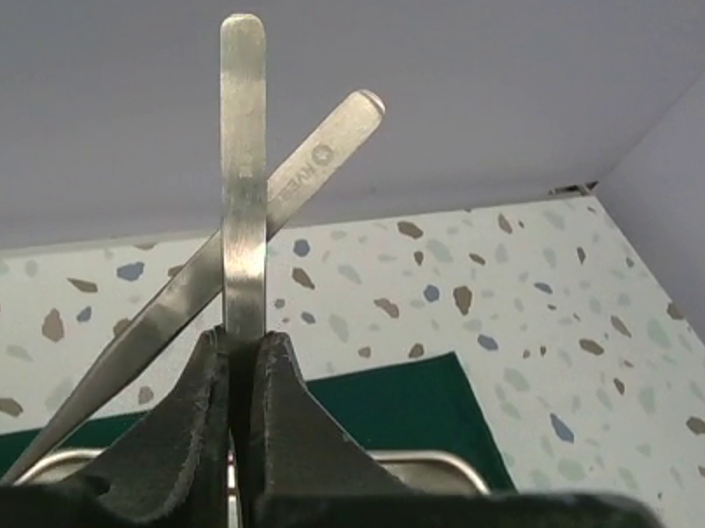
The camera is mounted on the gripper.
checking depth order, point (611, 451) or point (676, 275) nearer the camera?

point (611, 451)

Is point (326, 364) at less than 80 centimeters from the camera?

yes

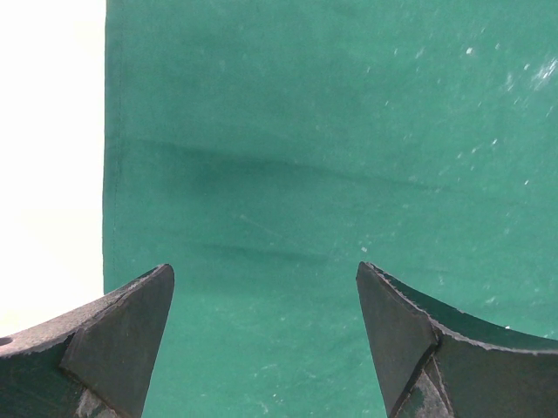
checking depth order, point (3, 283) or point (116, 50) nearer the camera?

point (116, 50)

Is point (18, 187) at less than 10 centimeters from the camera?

no

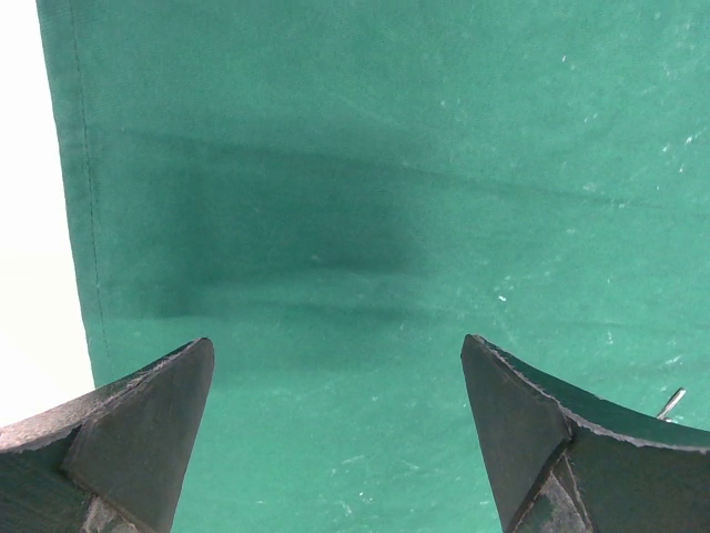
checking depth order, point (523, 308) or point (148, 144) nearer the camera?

point (148, 144)

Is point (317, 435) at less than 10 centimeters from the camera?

no

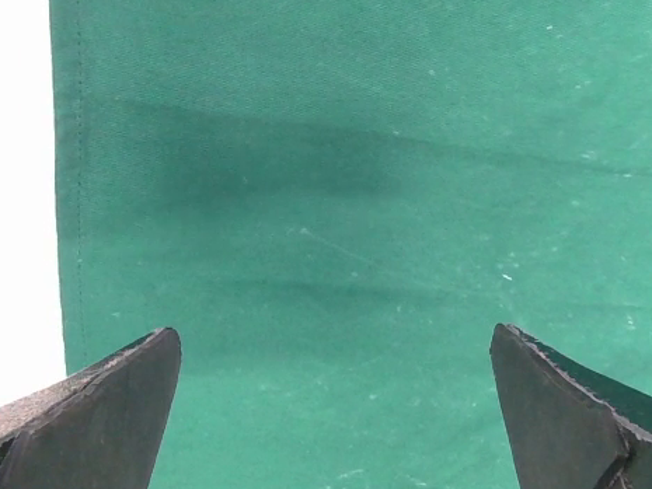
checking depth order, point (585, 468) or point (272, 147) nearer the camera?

point (585, 468)

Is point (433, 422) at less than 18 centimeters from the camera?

no

